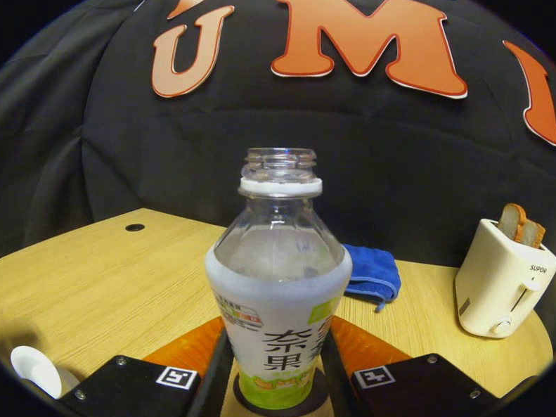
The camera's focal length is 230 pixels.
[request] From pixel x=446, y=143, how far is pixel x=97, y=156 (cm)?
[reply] 87.4 centimeters
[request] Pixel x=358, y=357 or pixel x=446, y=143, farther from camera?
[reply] pixel x=446, y=143
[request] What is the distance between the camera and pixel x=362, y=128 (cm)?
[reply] 32.5 centimeters
